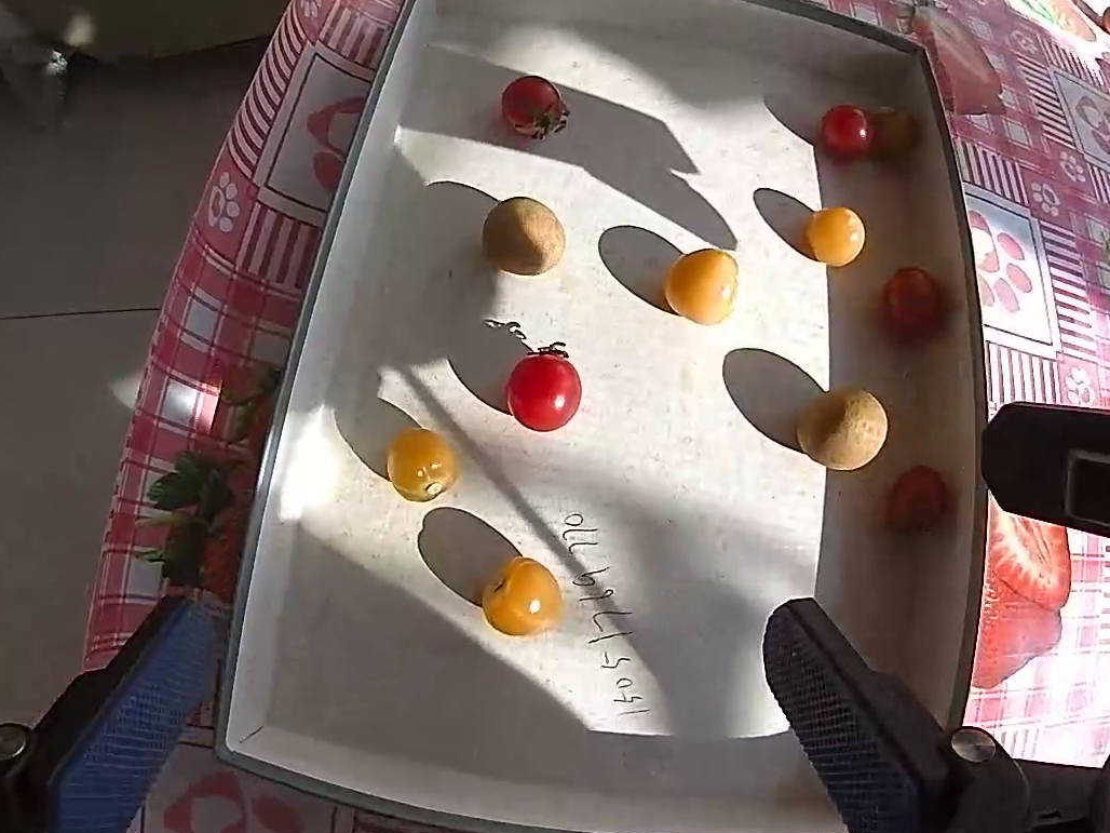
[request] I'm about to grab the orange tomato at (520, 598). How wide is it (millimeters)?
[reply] 21 mm
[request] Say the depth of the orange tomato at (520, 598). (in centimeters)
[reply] 17.5 cm
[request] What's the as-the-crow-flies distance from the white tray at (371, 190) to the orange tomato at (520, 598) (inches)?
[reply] 5.6 in
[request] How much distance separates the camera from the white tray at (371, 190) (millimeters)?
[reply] 218 mm
